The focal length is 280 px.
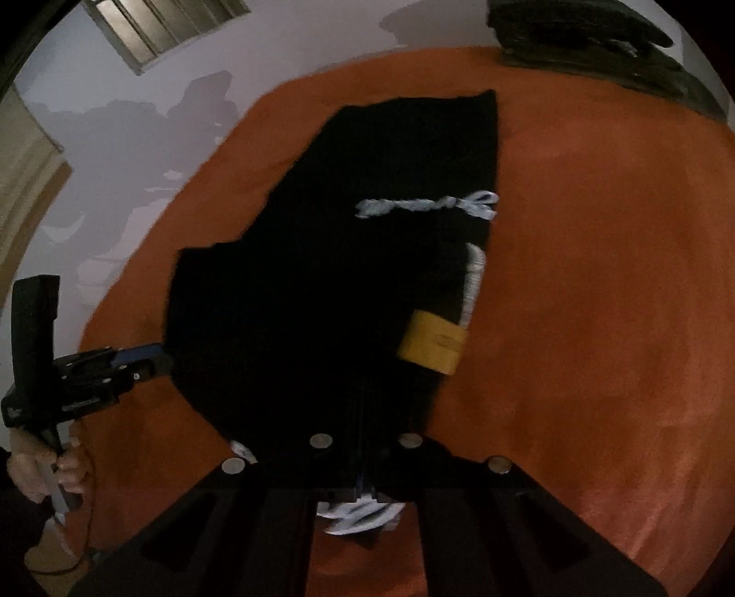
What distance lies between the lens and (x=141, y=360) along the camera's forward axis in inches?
6.40

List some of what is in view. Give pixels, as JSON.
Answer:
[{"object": "white drawstring", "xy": [423, 205]}, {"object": "yellow label", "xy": [432, 342]}, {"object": "black garment", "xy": [322, 299]}]
